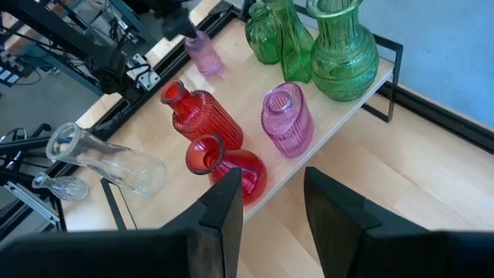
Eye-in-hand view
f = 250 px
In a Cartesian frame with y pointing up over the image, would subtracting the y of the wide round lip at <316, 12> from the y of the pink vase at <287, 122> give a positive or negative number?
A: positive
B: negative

B

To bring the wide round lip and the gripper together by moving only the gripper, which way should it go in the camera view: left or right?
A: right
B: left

A

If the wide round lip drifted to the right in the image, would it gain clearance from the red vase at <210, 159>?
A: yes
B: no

A

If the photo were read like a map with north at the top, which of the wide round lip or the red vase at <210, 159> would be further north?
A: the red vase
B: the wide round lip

B

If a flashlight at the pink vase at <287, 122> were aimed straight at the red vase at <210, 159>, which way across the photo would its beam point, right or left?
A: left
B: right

A

